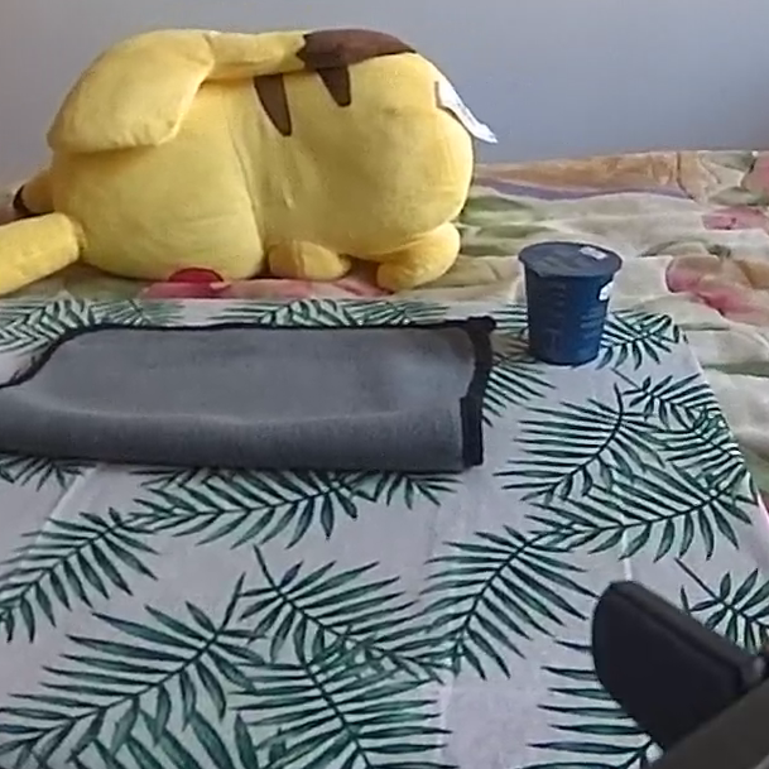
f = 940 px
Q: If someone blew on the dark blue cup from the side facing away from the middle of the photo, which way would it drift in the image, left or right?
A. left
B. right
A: A
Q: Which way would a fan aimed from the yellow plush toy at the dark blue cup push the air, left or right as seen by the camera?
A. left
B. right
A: B
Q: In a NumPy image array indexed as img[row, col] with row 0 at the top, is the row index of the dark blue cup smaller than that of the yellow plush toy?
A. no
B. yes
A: A
